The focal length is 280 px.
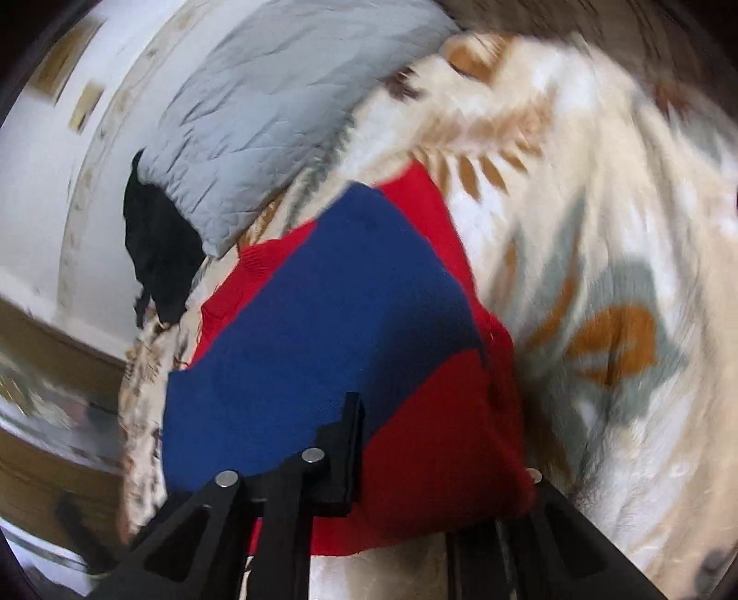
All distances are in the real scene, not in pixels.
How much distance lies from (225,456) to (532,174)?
28.9 cm

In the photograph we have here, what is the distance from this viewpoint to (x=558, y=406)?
0.276 ft

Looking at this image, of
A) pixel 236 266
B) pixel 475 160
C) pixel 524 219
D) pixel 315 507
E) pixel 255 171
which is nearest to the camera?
pixel 315 507

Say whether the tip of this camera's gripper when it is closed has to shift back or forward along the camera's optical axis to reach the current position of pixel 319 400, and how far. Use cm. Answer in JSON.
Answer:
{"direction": "forward", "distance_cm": 2.2}

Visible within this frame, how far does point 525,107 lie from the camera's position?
0.493ft

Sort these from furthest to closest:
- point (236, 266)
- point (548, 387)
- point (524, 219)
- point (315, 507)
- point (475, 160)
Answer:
point (236, 266), point (475, 160), point (524, 219), point (548, 387), point (315, 507)

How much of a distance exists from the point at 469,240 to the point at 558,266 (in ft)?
0.196

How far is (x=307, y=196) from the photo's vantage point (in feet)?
1.041

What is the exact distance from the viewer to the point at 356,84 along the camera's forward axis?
283 mm

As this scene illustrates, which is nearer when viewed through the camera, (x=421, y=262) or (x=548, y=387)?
(x=548, y=387)

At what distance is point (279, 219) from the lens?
1.130ft

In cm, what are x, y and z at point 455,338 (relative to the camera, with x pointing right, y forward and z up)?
(3.4, 11.4, -0.5)

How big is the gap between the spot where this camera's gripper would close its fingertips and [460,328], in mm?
51

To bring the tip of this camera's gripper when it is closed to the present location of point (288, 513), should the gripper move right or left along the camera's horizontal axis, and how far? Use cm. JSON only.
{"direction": "left", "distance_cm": 2.2}

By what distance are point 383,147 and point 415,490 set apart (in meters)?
0.288

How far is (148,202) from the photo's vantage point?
1.718 ft

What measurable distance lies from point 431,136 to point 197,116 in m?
0.405

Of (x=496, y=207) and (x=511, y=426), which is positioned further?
(x=496, y=207)

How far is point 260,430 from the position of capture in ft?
0.561

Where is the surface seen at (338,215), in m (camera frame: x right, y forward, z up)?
(-0.028, 0.210, 0.085)

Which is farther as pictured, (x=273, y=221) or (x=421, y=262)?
(x=273, y=221)

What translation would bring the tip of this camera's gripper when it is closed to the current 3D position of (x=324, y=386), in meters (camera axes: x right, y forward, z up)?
(-0.029, 0.024, 0.003)

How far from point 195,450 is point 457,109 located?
0.405 meters

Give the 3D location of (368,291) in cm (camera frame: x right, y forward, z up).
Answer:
(-0.3, 15.7, 1.8)

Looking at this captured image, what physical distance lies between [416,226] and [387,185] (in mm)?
62

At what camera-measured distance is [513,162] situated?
0.477 feet

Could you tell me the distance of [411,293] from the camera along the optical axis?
0.452 feet
